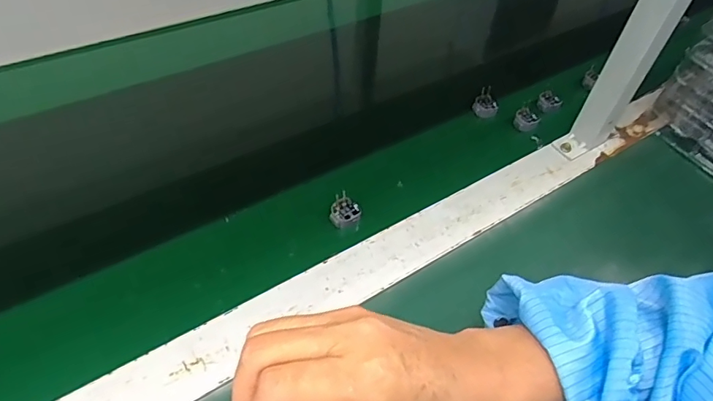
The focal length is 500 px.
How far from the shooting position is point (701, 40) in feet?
1.537

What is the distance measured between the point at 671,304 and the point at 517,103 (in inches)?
12.16

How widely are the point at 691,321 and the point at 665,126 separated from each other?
1.087ft

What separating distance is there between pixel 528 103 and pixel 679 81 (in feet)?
0.513

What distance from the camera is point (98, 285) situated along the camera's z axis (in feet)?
1.392

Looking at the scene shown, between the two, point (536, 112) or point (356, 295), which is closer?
point (356, 295)

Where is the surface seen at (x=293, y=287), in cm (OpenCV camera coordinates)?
(-5.0, 7.1, 41.1)

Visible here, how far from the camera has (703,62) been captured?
472mm

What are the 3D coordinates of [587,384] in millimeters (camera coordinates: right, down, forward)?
(126, 100, 262)

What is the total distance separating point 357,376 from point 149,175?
57.8 cm

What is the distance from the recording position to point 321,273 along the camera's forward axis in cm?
42.1

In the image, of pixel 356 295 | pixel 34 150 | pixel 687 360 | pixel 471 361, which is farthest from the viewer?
pixel 34 150

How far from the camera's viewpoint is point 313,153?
79.8 centimetres

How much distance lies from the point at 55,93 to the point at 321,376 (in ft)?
1.872

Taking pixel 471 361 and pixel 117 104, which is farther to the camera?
pixel 117 104

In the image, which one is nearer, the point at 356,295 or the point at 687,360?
the point at 687,360

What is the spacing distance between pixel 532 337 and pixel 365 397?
0.116 meters

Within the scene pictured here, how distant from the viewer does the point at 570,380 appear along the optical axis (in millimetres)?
260

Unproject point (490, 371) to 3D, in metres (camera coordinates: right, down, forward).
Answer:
(0.069, 0.088, 0.252)

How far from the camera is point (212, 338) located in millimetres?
383

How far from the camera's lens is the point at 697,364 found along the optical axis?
0.278 metres

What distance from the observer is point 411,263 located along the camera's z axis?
431 mm

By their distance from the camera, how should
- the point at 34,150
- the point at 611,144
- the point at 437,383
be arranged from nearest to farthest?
the point at 437,383, the point at 611,144, the point at 34,150
